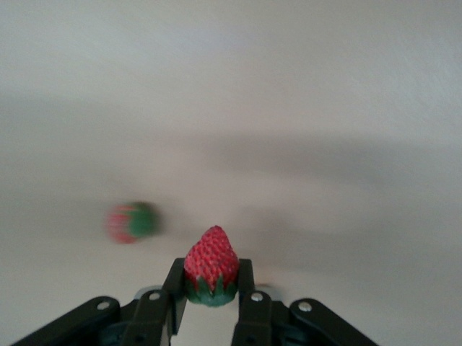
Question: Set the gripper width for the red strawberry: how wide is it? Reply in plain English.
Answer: My estimate is 0.028 m.

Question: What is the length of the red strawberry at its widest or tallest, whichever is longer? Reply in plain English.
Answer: Around 0.042 m, longest side.

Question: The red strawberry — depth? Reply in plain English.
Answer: Roughly 0.140 m.

